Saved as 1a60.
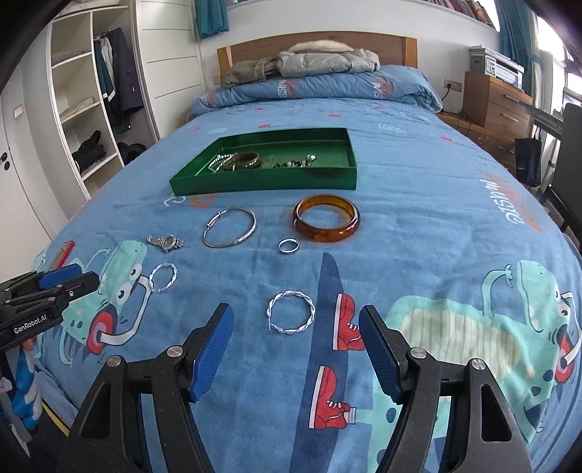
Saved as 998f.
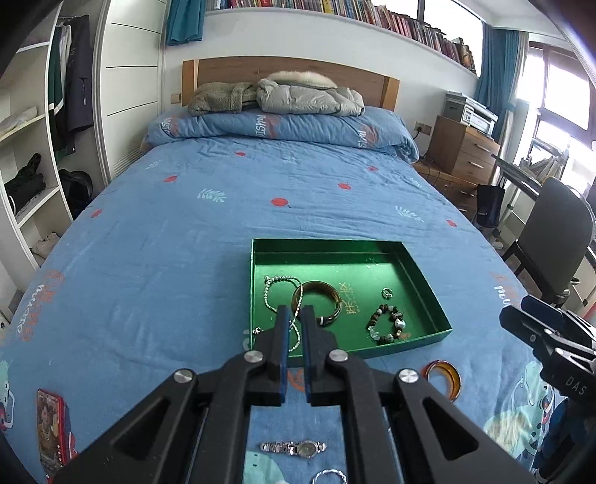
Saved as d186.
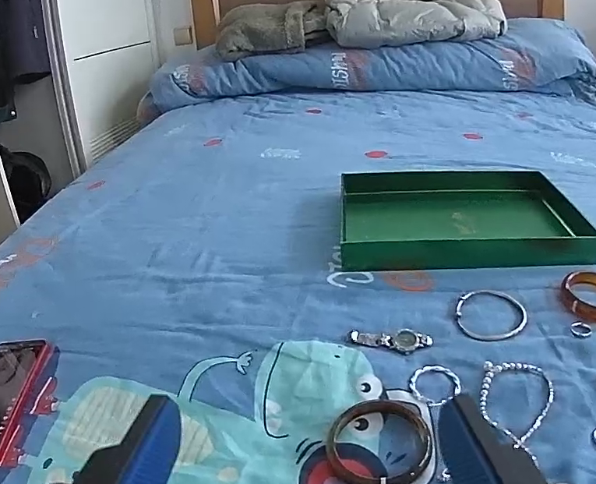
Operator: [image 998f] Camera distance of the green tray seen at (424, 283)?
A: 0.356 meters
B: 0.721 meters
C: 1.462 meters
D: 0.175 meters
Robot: A
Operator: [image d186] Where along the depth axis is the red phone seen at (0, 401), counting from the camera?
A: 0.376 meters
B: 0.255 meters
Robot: A
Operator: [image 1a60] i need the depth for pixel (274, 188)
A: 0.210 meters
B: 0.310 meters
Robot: B
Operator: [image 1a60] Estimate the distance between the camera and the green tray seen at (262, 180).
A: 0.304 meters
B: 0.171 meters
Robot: A
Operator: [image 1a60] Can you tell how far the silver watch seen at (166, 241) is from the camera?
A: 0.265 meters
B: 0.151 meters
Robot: A
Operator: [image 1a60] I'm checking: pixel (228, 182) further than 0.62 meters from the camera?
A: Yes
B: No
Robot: B
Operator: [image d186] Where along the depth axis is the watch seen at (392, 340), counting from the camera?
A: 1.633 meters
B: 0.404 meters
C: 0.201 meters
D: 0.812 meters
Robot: B
